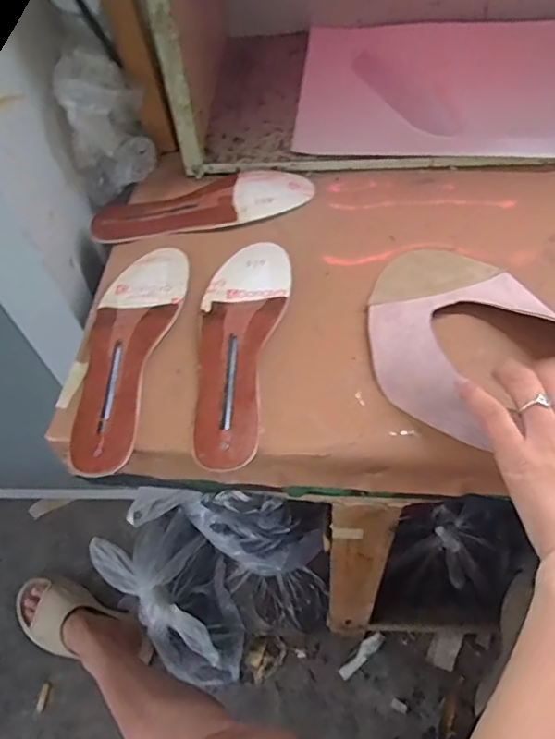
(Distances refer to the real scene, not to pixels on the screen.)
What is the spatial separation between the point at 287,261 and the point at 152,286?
0.13 metres

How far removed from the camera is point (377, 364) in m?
0.44

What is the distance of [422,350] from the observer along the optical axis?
409 mm

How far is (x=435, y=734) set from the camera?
2.847ft

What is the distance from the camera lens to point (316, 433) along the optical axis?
0.42 m

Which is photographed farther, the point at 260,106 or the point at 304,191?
the point at 260,106

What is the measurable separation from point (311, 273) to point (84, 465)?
25.9 centimetres

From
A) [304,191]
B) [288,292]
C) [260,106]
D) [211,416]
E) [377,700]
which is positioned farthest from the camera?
[377,700]

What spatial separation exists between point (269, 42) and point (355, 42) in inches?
4.73

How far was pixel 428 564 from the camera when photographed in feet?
3.06

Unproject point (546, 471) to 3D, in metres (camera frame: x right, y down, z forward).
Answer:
(0.140, 0.053, 0.280)

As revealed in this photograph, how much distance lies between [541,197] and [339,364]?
28.1 cm

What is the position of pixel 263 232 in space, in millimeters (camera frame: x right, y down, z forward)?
(-14, -137, 534)

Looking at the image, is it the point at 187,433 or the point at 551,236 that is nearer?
the point at 187,433

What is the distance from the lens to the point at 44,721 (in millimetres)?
911

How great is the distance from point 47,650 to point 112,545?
0.21 meters

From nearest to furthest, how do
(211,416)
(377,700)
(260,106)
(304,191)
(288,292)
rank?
(211,416) → (288,292) → (304,191) → (260,106) → (377,700)

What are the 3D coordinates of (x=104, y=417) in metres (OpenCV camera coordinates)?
(-0.140, 0.039, 0.433)

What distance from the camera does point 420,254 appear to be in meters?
0.50

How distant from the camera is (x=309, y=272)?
50.2 cm

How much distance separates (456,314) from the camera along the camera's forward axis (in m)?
0.46

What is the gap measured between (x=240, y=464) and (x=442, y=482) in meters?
0.16

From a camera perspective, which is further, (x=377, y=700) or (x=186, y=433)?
(x=377, y=700)
